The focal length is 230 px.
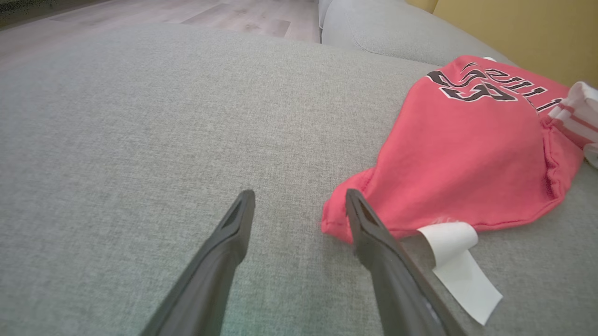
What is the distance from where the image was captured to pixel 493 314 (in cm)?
11.5

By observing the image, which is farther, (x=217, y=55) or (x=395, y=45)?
(x=395, y=45)

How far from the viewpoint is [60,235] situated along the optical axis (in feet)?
0.36

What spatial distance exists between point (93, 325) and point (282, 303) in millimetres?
83

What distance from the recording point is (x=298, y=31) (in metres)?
1.82

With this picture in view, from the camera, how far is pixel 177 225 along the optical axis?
12.1cm

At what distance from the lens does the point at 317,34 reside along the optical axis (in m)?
1.85

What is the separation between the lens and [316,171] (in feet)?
0.51

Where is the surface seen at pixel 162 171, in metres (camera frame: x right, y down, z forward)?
(-0.084, -0.004, 0.140)

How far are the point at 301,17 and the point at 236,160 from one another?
101.82 inches

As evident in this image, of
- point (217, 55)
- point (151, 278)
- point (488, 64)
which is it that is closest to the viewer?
point (151, 278)

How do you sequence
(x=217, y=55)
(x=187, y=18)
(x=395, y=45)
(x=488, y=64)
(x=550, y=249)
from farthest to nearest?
(x=187, y=18) → (x=395, y=45) → (x=488, y=64) → (x=217, y=55) → (x=550, y=249)

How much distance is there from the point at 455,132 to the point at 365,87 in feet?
0.33

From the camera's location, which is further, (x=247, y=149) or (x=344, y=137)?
(x=344, y=137)

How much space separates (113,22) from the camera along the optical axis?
1366 mm

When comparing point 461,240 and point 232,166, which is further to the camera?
point 232,166

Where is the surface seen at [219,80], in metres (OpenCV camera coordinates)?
(-0.075, -0.092, 0.213)

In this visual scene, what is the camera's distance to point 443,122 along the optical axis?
0.616 ft

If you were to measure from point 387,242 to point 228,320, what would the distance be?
2.97 inches

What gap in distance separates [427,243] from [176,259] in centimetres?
13.8

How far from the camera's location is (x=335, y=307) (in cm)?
10.9

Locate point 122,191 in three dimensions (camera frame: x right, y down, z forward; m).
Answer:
(-0.101, 0.007, 0.128)

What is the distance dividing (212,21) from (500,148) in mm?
2030
